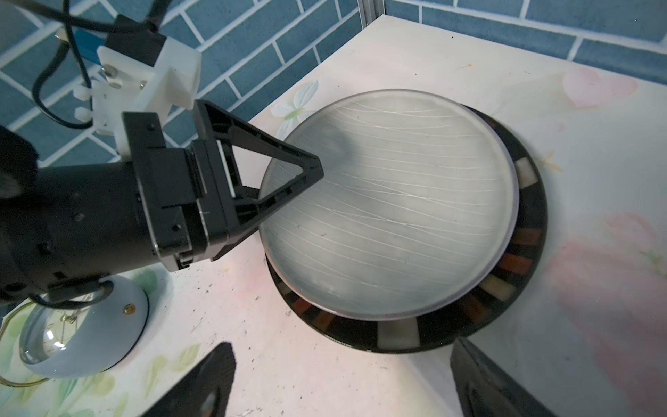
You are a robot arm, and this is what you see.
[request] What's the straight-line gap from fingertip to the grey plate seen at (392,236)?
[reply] 110 mm
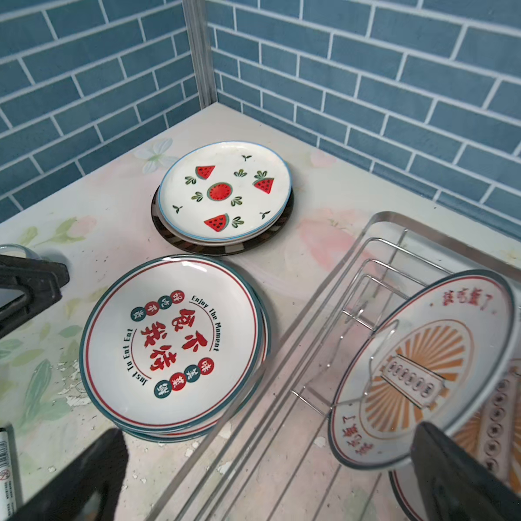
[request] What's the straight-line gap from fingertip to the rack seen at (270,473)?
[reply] 230 mm
